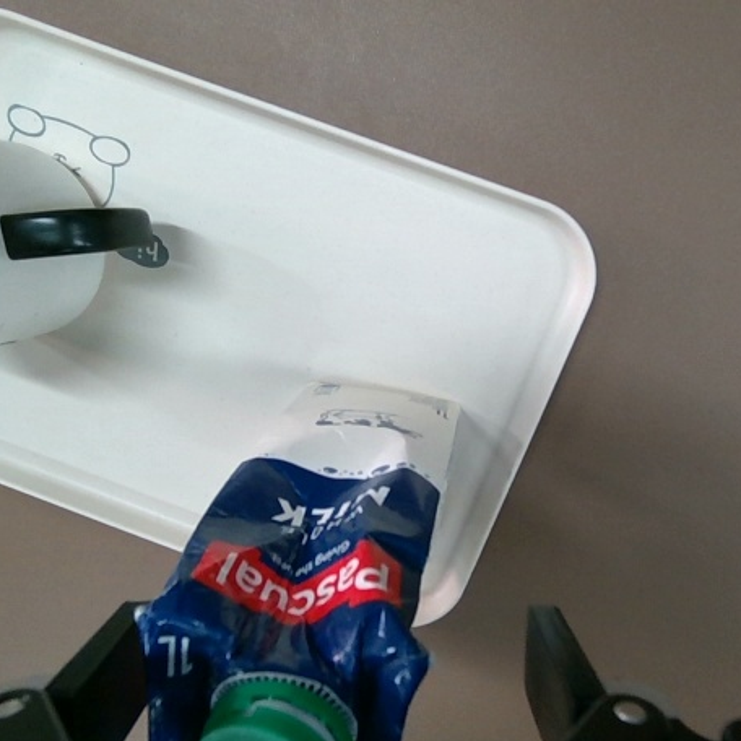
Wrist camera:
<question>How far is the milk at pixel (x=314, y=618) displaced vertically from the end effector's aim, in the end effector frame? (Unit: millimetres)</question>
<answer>12 mm up.</answer>
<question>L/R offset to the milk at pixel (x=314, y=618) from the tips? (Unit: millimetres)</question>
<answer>Roughly 6 mm to the left for the milk at pixel (x=314, y=618).</answer>
